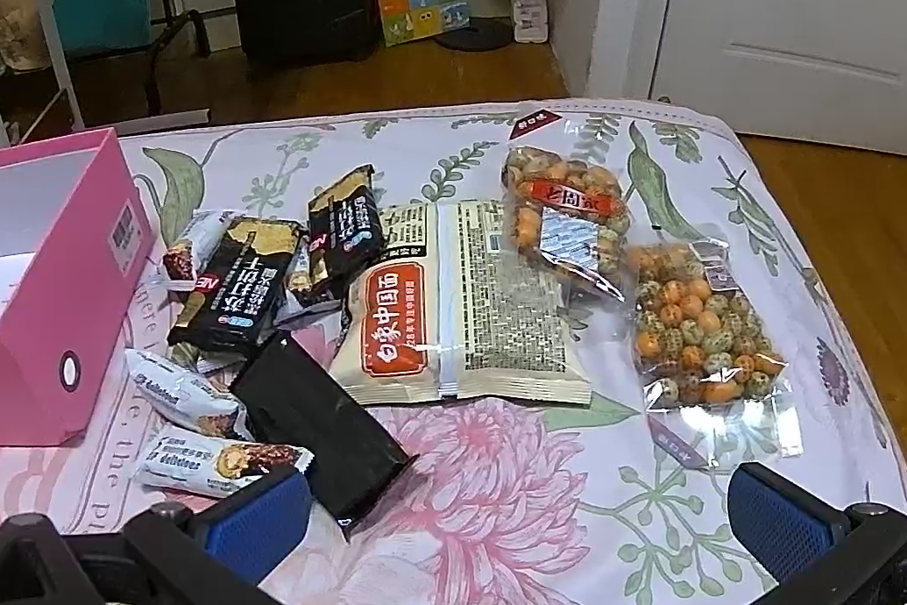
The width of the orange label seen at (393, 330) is 3.5 cm.
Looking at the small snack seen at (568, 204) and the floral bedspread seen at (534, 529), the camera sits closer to the floral bedspread.
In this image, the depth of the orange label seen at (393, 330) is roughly 37.5 cm.
